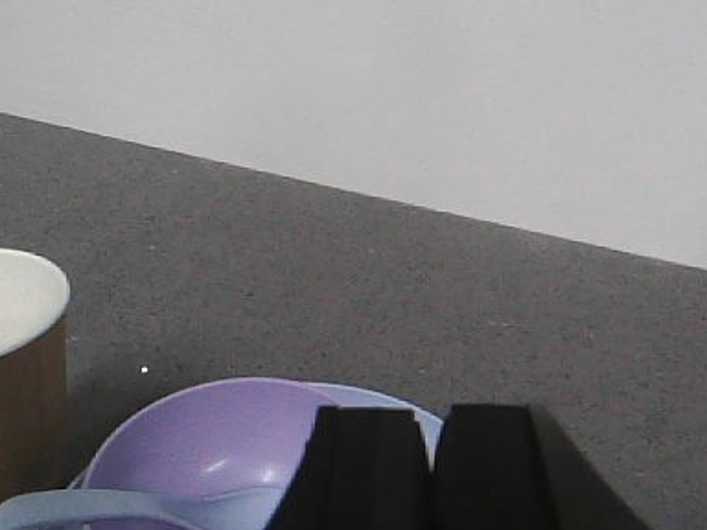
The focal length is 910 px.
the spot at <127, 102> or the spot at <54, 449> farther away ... spot at <127, 102>
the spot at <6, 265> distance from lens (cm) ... 44.5
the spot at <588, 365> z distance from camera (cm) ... 59.0
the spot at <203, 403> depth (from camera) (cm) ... 47.0
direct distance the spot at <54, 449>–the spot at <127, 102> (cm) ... 46.0
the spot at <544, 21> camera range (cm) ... 65.5
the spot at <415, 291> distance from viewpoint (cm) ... 65.6
